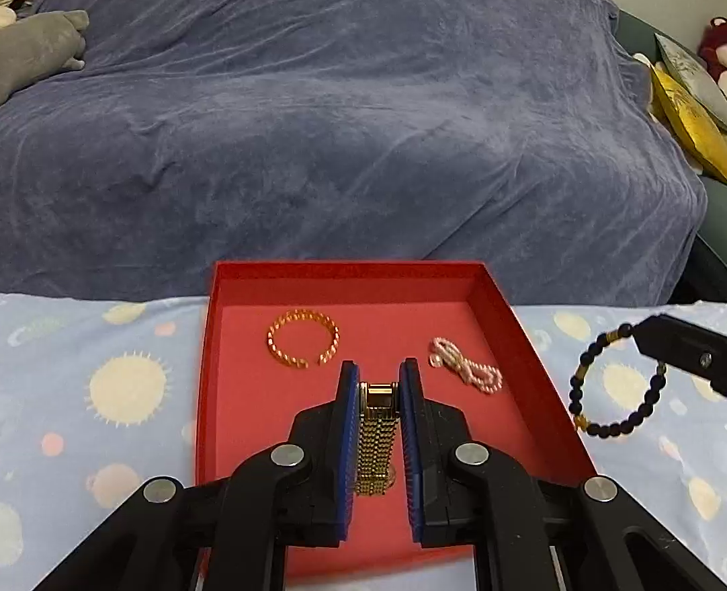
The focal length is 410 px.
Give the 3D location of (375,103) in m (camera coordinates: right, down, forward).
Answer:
(0.023, -0.395, 0.795)

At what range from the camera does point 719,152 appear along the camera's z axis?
95.8 centimetres

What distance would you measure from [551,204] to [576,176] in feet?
0.309

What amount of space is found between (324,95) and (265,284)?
59.6 cm

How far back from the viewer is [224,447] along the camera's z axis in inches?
10.18

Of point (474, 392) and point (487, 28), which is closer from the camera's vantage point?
point (474, 392)

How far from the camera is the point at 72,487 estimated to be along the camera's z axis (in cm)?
20.5

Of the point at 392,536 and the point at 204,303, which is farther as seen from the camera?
the point at 204,303

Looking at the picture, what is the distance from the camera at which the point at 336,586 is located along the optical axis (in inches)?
7.92

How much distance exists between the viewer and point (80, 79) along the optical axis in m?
0.731

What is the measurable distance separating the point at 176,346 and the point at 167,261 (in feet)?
1.643

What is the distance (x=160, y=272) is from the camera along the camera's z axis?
755 mm

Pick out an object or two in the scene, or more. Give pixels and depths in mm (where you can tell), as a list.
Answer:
- gold twisted bangle (304,348)
- red tray (245,425): 275 mm
- gold watch (377,440): 119 mm
- blue blanket (312,87): 815 mm
- light blue cloth (43,425): 229 mm

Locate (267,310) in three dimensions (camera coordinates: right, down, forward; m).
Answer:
(-0.083, 0.013, 0.355)

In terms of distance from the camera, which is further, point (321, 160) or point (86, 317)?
point (321, 160)

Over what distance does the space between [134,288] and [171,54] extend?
602 mm

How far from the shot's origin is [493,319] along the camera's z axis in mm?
355

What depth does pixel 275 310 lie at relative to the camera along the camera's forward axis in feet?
1.168
